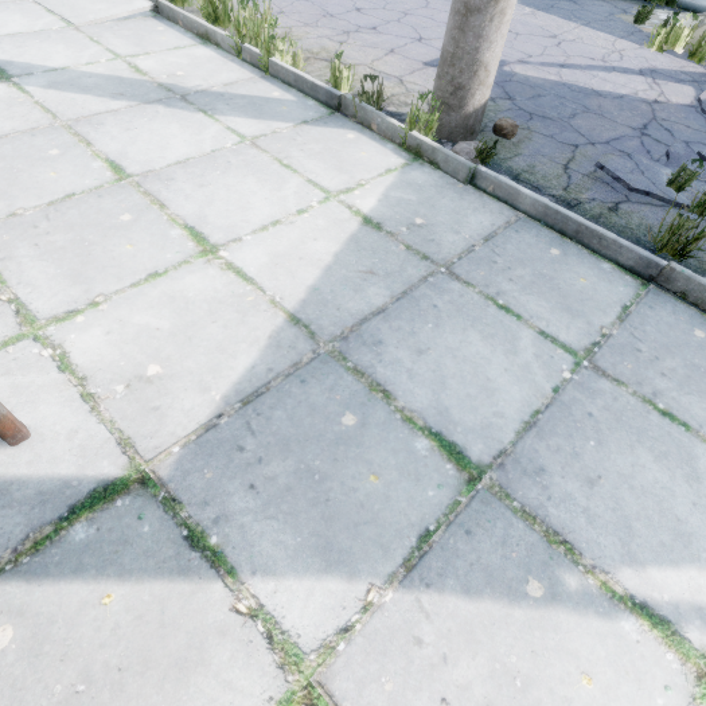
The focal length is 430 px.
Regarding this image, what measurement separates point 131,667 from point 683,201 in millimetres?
4637

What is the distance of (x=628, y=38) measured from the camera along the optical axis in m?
6.75

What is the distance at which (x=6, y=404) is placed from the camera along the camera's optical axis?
6.18 feet

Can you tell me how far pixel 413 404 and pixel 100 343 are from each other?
1.55 m

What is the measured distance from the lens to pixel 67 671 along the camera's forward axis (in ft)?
4.28

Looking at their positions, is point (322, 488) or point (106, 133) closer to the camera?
point (322, 488)

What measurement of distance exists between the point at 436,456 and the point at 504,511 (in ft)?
1.17

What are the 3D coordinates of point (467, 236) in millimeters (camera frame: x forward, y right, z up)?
(3000, 793, 799)

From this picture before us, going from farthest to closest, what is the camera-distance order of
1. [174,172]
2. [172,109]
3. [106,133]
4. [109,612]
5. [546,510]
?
1. [172,109]
2. [106,133]
3. [174,172]
4. [546,510]
5. [109,612]

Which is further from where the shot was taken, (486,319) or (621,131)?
(621,131)

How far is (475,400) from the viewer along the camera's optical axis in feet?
6.90

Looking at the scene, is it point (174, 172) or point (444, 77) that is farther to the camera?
point (444, 77)

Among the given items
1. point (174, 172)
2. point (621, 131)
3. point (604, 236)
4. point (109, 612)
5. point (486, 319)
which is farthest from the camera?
point (621, 131)

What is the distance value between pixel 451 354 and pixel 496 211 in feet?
4.99

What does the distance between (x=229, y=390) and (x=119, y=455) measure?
0.52 metres

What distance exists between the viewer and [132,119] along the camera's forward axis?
11.9 feet

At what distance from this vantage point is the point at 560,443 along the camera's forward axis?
1.98 m

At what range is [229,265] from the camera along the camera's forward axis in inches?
102

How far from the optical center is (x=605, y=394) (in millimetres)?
2196

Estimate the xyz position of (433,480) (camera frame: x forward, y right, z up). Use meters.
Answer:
(1.81, 0.35, -0.55)

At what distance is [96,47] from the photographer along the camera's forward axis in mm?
4507

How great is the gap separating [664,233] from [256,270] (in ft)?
9.38

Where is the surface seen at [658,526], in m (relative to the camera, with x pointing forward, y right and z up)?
(1.76, 1.30, -0.74)
